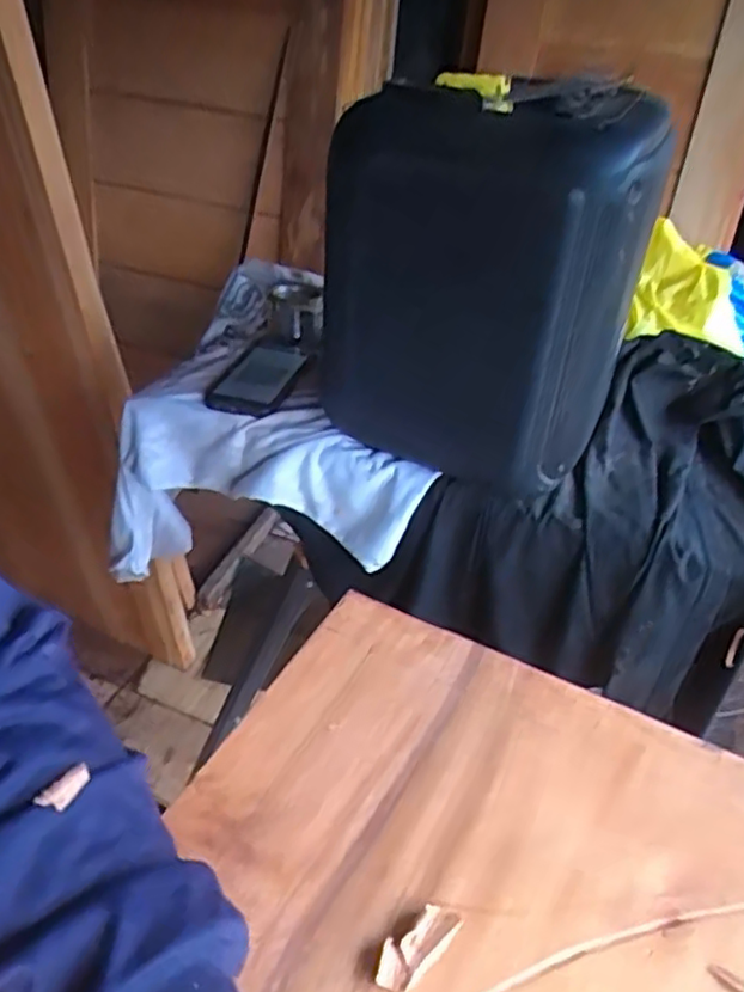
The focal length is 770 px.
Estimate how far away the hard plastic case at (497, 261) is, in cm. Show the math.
Edge pixels: (516, 78), (516, 495)
Physical size ≈ 38.3 cm
Size in the image = 495 − 78 = 417 px
Distance from the camera = focal length × physical size ÷ size in the image = 770 × 38.3 ÷ 417 = 70.7 cm
